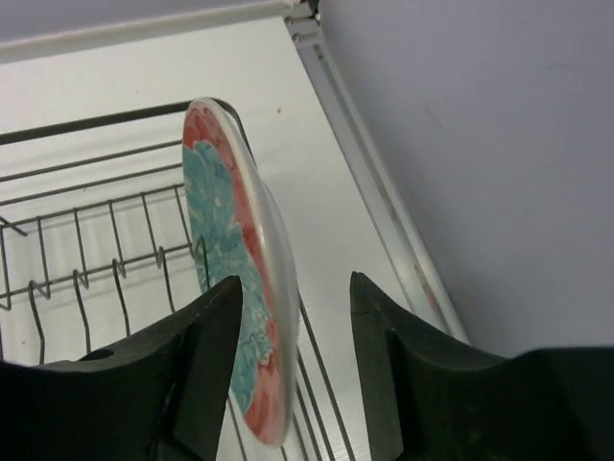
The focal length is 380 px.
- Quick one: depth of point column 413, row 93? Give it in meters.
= 0.383
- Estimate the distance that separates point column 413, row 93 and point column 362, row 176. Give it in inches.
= 4.0
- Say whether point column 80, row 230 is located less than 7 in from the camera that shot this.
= no
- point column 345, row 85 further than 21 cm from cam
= yes
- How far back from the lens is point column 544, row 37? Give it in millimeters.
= 239
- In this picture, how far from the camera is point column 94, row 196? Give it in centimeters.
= 36.7
